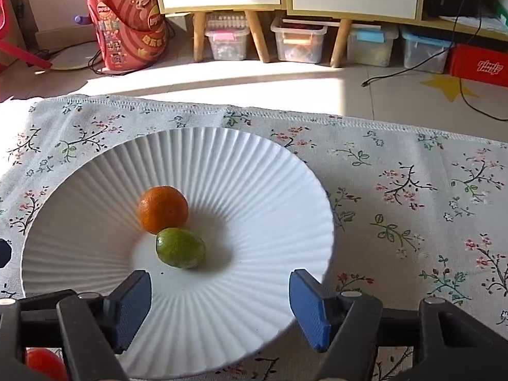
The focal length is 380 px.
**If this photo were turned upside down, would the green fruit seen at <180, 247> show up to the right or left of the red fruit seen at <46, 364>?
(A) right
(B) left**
B

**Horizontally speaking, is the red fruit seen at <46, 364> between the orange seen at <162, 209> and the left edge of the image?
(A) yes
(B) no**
A

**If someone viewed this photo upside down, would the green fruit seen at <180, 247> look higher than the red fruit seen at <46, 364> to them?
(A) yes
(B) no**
B

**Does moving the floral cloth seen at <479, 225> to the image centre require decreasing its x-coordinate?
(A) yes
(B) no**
A

